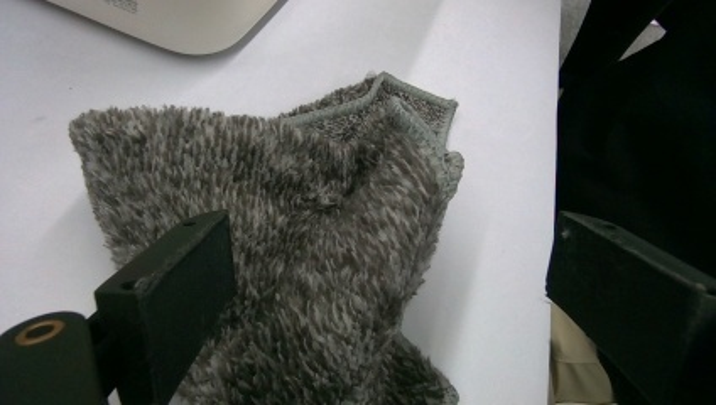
[request] I want to know how far the grey towel at (x=287, y=245) is from the camera. Roughly is fine. Answer in a sentence.
[reply] The depth at the grey towel at (x=287, y=245) is 125 mm.
[request] depth from camera for point (x=46, y=54)
Roughly is fine. Answer in a sentence.
[reply] Relative to the camera, point (x=46, y=54) sits at a depth of 190 mm.
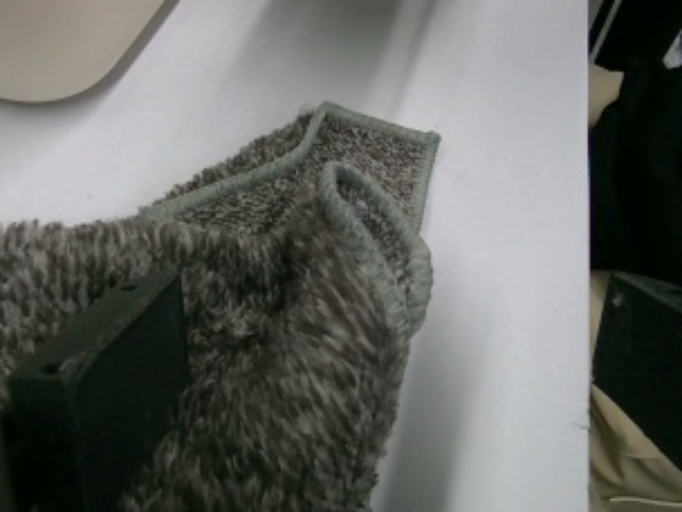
[request] I want to know how far point (x=189, y=439) is from the camera. Roughly is fine. Answer in a sentence.
[reply] The depth at point (x=189, y=439) is 110 mm.
[request] depth from camera for point (x=436, y=288)
Roughly is fine. Answer in a sentence.
[reply] Relative to the camera, point (x=436, y=288) sits at a depth of 171 mm.
